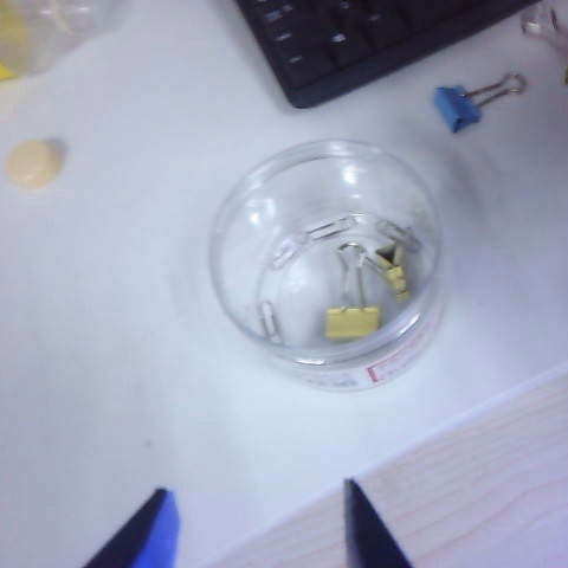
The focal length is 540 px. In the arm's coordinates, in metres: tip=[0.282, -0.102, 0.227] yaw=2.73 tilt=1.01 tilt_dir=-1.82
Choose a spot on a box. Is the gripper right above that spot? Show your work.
Box: at (326, 266)
Going straight down, the gripper lands at: (377, 541)
Gap right in the picture ≈ -0.021 m
Gap up in the picture ≈ 0.131 m
Picture right, in the arm's axes = (cos(yaw), sin(yaw)) = (cos(2.73), sin(2.73)) = (-0.916, 0.400)
Picture up, in the arm's axes = (-sin(yaw), cos(yaw)) = (-0.400, -0.916)
Move = gap right × picture right + gap up × picture up = -0.021 × (-0.916, 0.400) + 0.131 × (-0.400, -0.916) = (-0.033, -0.128) m
Target = tip + move = (0.282, -0.102) + (-0.033, -0.128) = (0.249, -0.230) m
Length of the move = √((-0.033)² + (-0.128)²) = 0.132 m
Lined up (within 0.02 m)? 0.132 ≥ 0.02, so no
